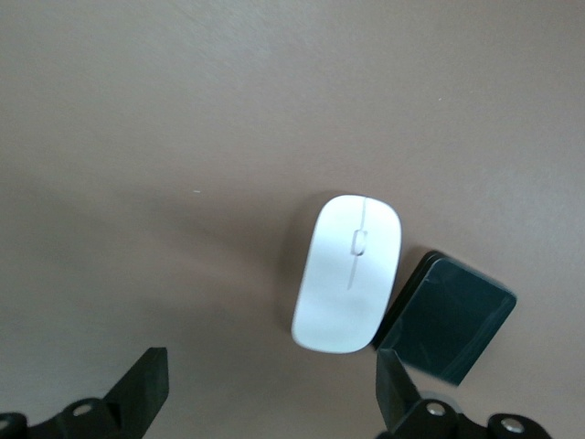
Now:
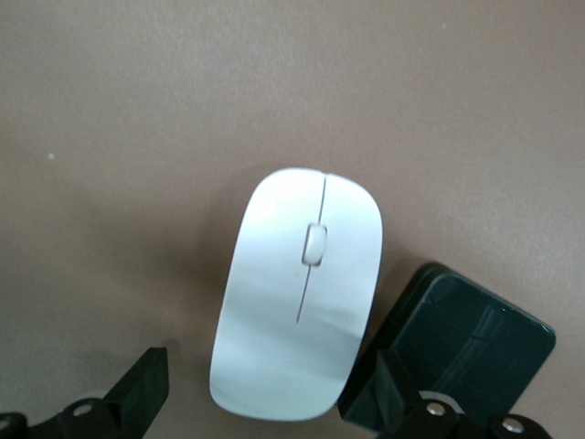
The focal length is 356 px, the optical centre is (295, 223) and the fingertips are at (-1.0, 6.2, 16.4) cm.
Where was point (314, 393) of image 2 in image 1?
[357, 335]
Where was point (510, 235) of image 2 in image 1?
[487, 230]
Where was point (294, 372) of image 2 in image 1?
[345, 321]
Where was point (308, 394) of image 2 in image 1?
[353, 336]
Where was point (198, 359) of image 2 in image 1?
[284, 311]
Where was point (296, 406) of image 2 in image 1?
[345, 343]
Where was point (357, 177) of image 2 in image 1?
[384, 197]
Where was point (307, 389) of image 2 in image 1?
[352, 332]
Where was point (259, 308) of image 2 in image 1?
[325, 281]
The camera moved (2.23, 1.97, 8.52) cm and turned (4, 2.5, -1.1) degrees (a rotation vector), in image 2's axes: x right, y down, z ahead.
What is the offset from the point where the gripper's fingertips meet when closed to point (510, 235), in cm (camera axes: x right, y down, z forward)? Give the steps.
Match in image 1: (487, 230)
Lens distortion: small
Corrected for the turn = (487, 230) rotated by (-4, -2.5, 1.1) degrees = (468, 258)
Disparity in x = 468 − 510 = -42 px
Pixels from centre = 468 − 295 = 173 px
Depth = (focal length × move right − pixels from centre × move ahead) / disparity = (356 × 2.23 − 173 × 8.52) / (-42) = (793.88 − 1473.96) / (-42) = -680.08 / (-42) = 16.2 cm
Right of the camera ≈ 10.0 cm
Down from the camera ≈ 0.5 cm
Offset = (right, down, depth) − fingertips = (10.0, 0.5, 16.2) − (-1.0, 6.2, 16.4) = (11.0, -5.7, -0.2) cm
Between the fingers? no
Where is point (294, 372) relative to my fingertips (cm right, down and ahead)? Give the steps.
Match in image 1: (345, 321)
Lens distortion: small
Corrected for the turn = (345, 321) rotated by (-4, -2.5, 1.1) degrees = (328, 349)
Disparity in x = 328 − 294 = 34 px
Pixels from centre = 328 − 295 = 33 px
Depth = (focal length × move right − pixels from centre × move ahead) / disparity = (356 × 2.23 − 33 × 8.52) / 34 = (793.88 − 281.16) / 34 = 512.72 / 34 = 15.1 cm
Right of the camera = (x − centre x) × depth / focal length = (294 − 295) × 15.1 / 356 = 0.0 cm
Down from the camera = (y − centre y) × depth / focal length = (372 − 223) × 15.1 / 356 = 6.3 cm
Offset = (right, down, depth) − fingertips = (0.0, 6.3, 15.1) − (-1.0, 6.2, 16.4) = (1.0, 0.1, -1.3) cm
Between the fingers? yes
